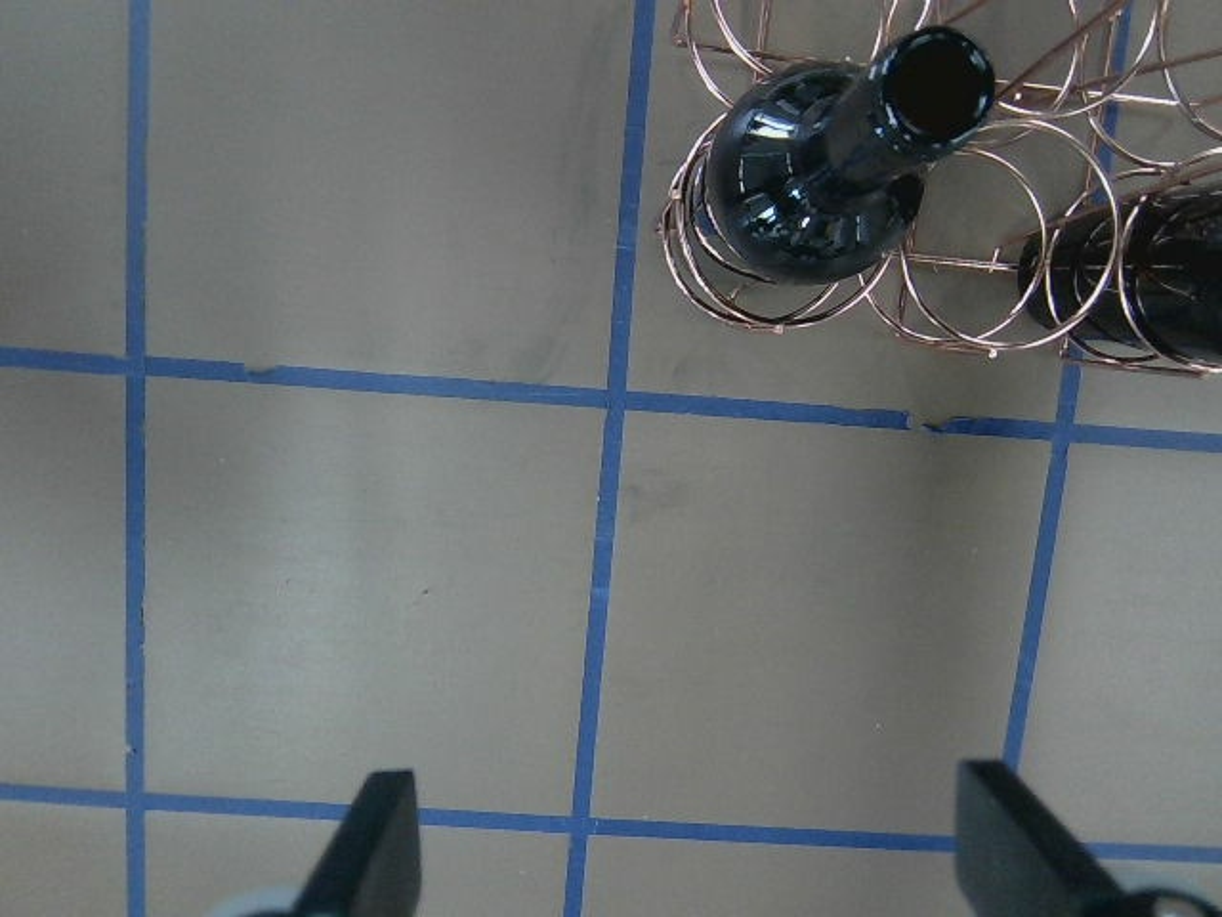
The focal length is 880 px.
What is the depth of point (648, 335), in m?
0.45
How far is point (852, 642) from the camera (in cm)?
48.1
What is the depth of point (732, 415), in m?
0.46
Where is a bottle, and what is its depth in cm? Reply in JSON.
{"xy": [821, 157], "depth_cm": 24.7}
